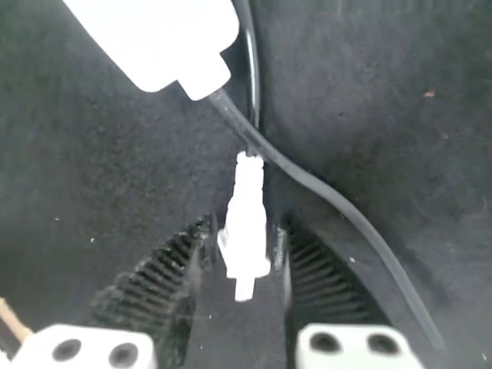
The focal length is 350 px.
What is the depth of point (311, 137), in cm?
11.0
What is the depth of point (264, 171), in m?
0.117
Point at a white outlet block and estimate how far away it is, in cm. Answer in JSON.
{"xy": [154, 38], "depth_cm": 8.0}
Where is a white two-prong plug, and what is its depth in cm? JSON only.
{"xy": [247, 220], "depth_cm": 11.7}
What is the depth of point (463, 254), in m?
0.134
